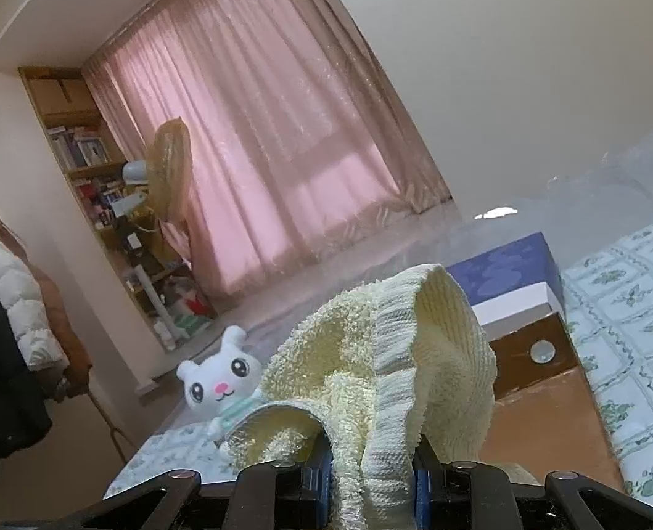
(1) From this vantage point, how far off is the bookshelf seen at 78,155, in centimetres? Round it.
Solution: 214 cm
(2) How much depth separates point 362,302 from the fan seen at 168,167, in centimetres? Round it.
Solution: 164 cm
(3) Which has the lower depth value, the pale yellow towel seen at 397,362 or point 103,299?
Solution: the pale yellow towel seen at 397,362
